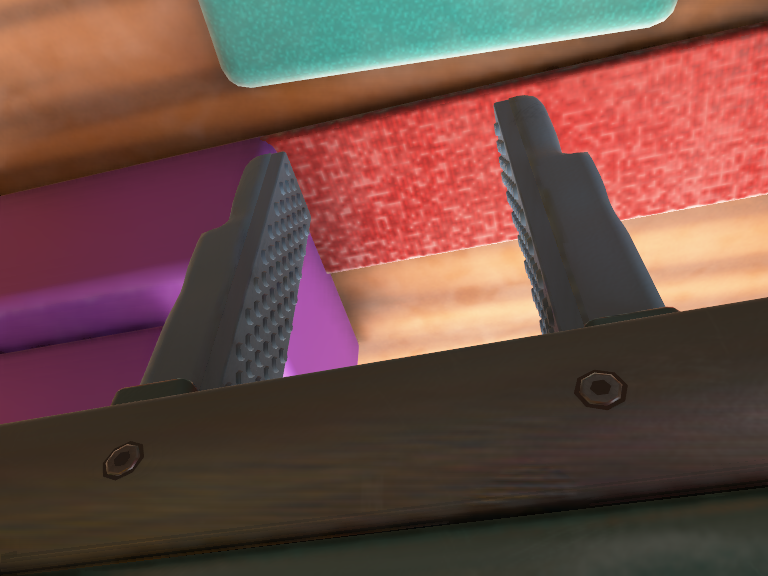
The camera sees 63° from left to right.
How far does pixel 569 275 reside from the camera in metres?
0.09

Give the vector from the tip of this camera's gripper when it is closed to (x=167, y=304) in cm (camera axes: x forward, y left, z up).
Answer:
(12.8, 10.0, -3.7)

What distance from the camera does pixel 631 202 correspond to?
35.9 centimetres

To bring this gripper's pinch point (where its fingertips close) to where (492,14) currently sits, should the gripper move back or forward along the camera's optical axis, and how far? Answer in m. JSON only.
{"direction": "forward", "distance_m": 0.131}

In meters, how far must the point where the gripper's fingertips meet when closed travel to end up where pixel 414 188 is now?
0.21

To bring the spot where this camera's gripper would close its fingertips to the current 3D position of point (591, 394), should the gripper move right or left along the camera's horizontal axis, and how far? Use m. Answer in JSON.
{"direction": "right", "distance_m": 0.017}

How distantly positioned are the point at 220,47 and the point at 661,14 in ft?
0.67

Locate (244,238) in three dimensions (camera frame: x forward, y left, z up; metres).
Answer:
(0.121, 0.027, 0.010)

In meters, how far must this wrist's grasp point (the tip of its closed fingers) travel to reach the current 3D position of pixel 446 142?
0.20

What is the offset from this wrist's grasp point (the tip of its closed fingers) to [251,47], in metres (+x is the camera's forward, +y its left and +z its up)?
(0.144, 0.065, 0.084)

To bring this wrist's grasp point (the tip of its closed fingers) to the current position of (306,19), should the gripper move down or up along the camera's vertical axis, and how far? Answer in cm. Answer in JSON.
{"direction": "up", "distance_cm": 9.3}

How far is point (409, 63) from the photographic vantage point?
30.3 centimetres

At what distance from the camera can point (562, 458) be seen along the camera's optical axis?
55 mm

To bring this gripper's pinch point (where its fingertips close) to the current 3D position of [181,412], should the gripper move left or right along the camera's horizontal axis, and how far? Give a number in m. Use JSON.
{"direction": "left", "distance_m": 0.026}

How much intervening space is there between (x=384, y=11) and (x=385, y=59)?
0.02 m

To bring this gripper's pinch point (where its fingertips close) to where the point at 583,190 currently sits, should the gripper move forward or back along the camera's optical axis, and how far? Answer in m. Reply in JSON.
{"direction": "back", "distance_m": 0.045}

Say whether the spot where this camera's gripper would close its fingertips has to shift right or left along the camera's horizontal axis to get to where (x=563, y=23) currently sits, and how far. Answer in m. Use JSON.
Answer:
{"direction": "right", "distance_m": 0.079}

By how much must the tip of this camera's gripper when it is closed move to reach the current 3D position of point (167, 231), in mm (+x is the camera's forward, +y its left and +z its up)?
(142, 104, -4)

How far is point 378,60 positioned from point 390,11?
0.02m

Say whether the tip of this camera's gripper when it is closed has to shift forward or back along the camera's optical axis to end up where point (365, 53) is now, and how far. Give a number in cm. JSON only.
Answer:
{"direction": "forward", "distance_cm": 14.5}
